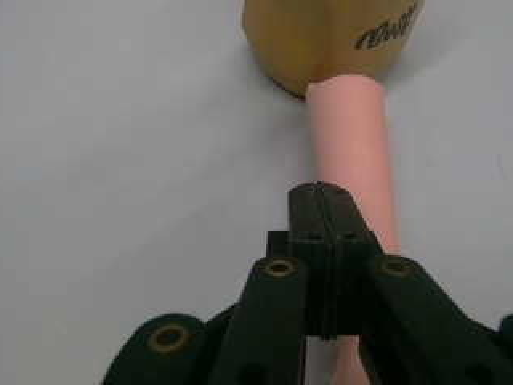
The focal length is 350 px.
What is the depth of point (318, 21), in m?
0.14
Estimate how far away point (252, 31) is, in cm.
16.2
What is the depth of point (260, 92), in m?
0.17
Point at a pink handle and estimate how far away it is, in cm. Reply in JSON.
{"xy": [348, 137], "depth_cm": 12.2}
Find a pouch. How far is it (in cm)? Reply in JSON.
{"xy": [324, 40], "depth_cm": 14.0}
